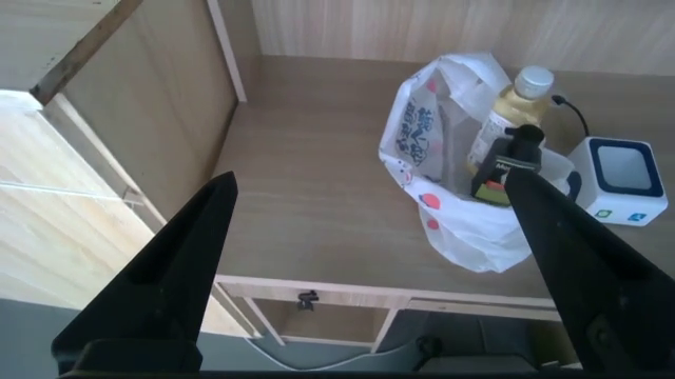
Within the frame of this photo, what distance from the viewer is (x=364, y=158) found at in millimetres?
571

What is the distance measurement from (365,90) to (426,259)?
0.353m

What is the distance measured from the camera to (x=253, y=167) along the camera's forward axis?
557mm

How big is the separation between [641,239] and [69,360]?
2.146 feet

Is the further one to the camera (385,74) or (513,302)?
(385,74)

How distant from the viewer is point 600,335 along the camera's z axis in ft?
0.275

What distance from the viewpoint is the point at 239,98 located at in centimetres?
63.2

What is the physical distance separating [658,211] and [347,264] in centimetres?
43.5

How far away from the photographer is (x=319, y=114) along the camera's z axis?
2.055 ft

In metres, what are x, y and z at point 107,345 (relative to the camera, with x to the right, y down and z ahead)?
(-0.043, 0.028, 0.066)

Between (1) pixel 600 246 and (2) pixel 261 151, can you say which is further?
(2) pixel 261 151

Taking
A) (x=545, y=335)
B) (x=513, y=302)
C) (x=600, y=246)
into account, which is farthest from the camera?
(x=545, y=335)

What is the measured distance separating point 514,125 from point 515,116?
1.2 cm

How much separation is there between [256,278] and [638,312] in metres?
0.426

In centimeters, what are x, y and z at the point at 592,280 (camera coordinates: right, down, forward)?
(6.4, 2.1, 8.7)

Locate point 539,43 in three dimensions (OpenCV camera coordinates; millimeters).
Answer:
(387, -292, 659)

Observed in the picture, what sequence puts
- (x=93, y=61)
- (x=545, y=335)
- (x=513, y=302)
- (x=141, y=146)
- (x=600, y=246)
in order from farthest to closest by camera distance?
(x=545, y=335) → (x=513, y=302) → (x=141, y=146) → (x=93, y=61) → (x=600, y=246)

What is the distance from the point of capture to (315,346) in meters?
1.084

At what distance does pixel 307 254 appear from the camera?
0.477 m

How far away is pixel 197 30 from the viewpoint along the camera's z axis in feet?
1.589

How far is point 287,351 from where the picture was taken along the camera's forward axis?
1080mm

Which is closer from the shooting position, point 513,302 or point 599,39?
point 513,302

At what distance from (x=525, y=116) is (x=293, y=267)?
1.172ft
